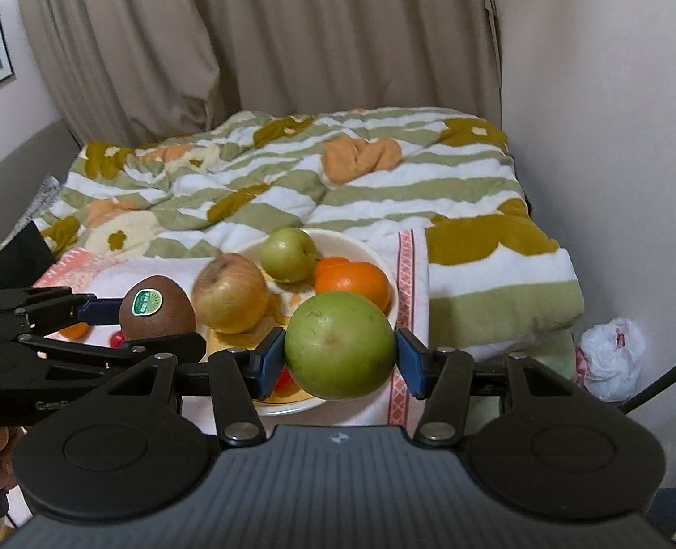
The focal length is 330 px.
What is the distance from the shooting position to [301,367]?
0.418 feet

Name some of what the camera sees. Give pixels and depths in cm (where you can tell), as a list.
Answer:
- green striped quilt [378,186]: 78.9 cm
- kiwi [154,306]: 17.7 cm
- red cherry tomato [118,338]
- large green apple [339,344]: 12.4 cm

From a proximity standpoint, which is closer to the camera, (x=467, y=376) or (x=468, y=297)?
(x=467, y=376)

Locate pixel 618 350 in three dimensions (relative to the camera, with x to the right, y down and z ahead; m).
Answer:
(0.511, 0.149, 0.440)

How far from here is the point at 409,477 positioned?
0.044 metres

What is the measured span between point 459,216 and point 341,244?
412 millimetres

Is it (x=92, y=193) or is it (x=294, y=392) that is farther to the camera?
(x=92, y=193)

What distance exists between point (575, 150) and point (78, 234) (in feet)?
4.962

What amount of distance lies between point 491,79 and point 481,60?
8.5 centimetres

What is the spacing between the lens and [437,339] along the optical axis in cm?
43.2

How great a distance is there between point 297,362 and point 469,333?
0.351 meters

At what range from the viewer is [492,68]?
3.155 ft

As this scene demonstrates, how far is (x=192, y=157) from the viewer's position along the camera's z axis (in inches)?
41.90

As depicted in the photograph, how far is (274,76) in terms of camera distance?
1.224 m

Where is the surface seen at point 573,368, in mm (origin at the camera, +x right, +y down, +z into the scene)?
(411, 172, 465)

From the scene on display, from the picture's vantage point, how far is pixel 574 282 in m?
0.384

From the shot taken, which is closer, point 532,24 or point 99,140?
point 532,24

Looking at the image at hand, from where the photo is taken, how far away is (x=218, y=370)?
0.301 feet
